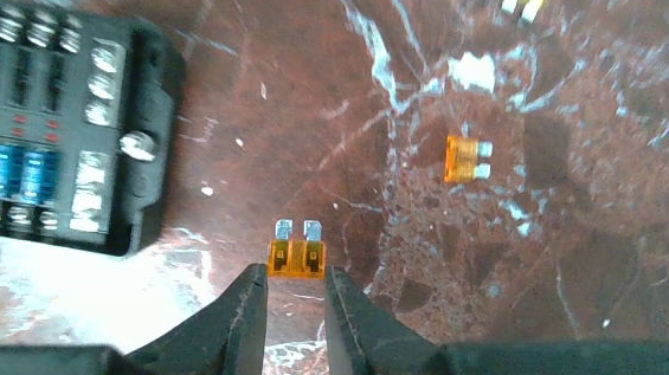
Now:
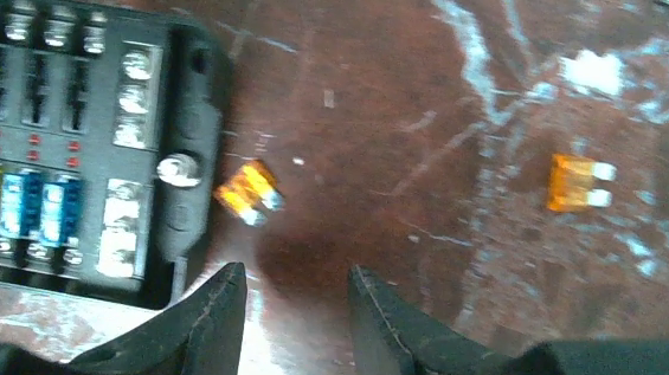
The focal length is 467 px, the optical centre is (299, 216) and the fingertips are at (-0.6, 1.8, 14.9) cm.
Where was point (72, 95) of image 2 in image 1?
[51, 83]
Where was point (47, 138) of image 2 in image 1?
[30, 118]
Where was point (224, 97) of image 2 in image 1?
[177, 88]
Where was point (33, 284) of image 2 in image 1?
[15, 237]
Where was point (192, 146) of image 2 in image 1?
[149, 126]
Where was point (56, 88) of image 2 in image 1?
[37, 77]
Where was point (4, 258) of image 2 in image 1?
out of view
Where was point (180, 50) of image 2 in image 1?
[140, 49]
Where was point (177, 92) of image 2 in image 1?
[137, 83]
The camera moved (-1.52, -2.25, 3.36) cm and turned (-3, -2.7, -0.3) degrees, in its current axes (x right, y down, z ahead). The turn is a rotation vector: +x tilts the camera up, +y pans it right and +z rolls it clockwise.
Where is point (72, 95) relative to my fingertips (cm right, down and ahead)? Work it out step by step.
Match in image 1: (51, 83)
Lens distortion: small
Without the rotation = (51, 83) rotated by (3, 2.7, 0.3) degrees = (76, 58)
Parallax in y = 58 - 95 = -37 px
Pixels from centre = 58 - 216 = -158 px
Depth = (focal length · move down - pixels from centre · move ahead) / parallax = (467 · (-2.25) - (-158) · 3.36) / (-37) = (-1050.75 - (-530.88)) / (-37) = -519.87 / (-37) = 14.1 cm
Right of the camera = (x - centre x) · depth / focal length = (72 - 299) · 14.1 / 467 = -6.9 cm
Down from the camera = (y - centre y) · depth / focal length = (95 - 216) · 14.1 / 467 = -3.7 cm
From the fingertips = (right, down, depth) - fingertips = (-6.9, -3.7, 14.1) - (-0.6, 1.8, 14.9) = (-6.3, -5.5, -0.8) cm
Between the fingers? no
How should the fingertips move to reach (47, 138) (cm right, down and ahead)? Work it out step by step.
Match in image 1: (30, 118)
Lens distortion: small
Without the rotation = (30, 118) rotated by (3, 2.7, 0.3) degrees = (56, 94)
Parallax in y = 94 - 138 = -44 px
Pixels from centre = 94 - 216 = -122 px
Depth = (focal length · move down - pixels from centre · move ahead) / parallax = (467 · (-2.25) - (-122) · 3.36) / (-44) = (-1050.75 - (-409.92)) / (-44) = -640.83 / (-44) = 14.6 cm
Right of the camera = (x - centre x) · depth / focal length = (47 - 299) · 14.6 / 467 = -7.9 cm
Down from the camera = (y - centre y) · depth / focal length = (138 - 216) · 14.6 / 467 = -2.4 cm
From the fingertips = (right, down, depth) - fingertips = (-7.9, -2.4, 14.6) - (-0.6, 1.8, 14.9) = (-7.3, -4.2, -0.3) cm
Between the fingers? no
